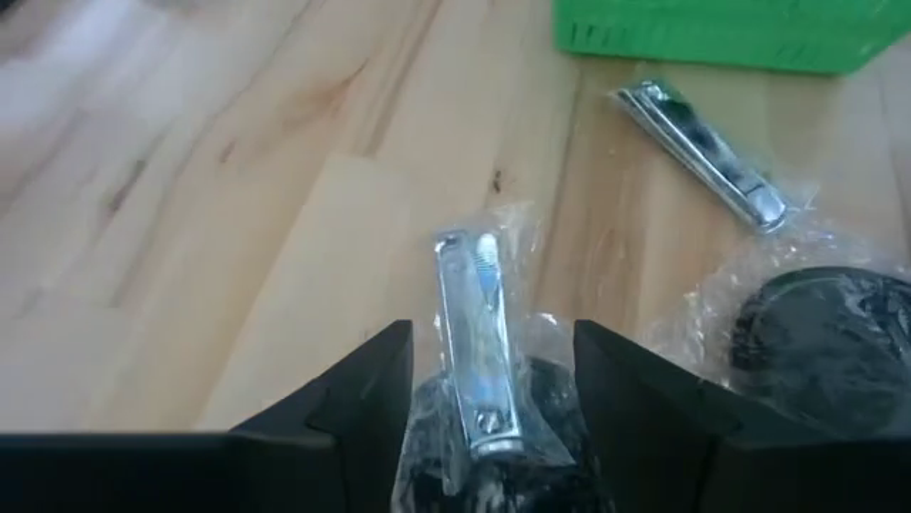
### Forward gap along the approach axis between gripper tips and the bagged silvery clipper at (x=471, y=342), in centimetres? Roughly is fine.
3 cm

